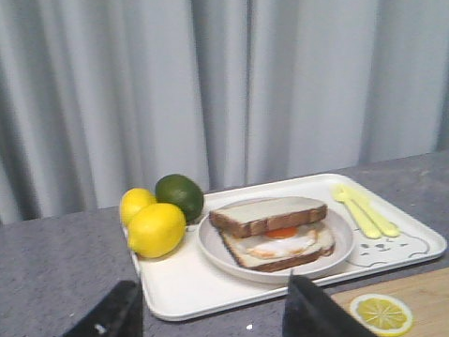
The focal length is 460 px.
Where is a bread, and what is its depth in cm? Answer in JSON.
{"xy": [253, 218], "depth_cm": 56.1}
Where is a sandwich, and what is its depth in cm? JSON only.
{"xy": [270, 235], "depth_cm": 57.2}
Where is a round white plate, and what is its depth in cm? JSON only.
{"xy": [212, 246], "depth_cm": 61.2}
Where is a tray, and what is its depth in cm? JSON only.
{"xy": [185, 286], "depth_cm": 53.7}
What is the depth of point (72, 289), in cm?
54.2
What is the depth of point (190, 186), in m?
0.649
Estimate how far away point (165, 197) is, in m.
0.640
